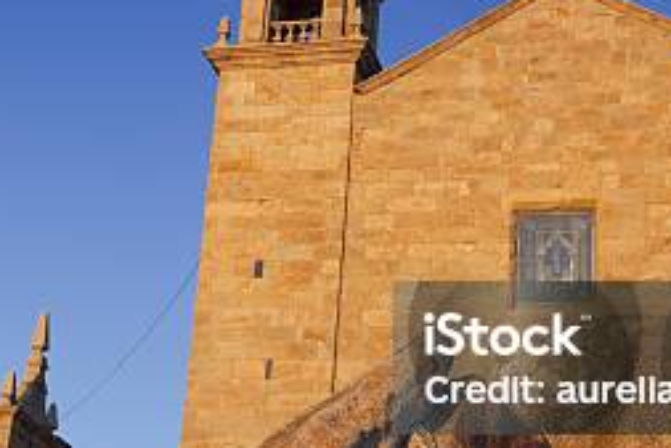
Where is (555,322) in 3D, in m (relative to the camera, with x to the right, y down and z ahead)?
(1.95, 0.87, 13.49)

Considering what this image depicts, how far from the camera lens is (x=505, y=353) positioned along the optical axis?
1140 centimetres

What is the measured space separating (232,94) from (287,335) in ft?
15.9

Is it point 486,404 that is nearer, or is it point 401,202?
point 486,404

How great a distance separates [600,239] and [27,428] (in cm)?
1108

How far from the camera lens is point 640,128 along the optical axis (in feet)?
82.8

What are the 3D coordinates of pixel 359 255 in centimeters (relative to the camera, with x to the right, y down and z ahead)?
(39, 53, 2522)

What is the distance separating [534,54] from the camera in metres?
26.2

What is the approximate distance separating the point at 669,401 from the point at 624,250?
47.0 feet

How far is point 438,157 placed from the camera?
25705 millimetres

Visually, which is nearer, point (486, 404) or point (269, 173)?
point (486, 404)

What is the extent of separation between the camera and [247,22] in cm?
2780

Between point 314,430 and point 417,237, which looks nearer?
point 314,430

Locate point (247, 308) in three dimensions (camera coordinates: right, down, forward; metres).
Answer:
(-1.47, 1.42, 25.15)

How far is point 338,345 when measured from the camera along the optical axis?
80.6 ft

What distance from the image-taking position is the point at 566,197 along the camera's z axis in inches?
982

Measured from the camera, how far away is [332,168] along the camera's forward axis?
2595 centimetres

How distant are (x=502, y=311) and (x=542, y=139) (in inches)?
326

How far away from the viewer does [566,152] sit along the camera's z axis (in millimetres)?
25295

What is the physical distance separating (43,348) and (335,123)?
782 cm

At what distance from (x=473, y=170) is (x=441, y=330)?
11.3 metres
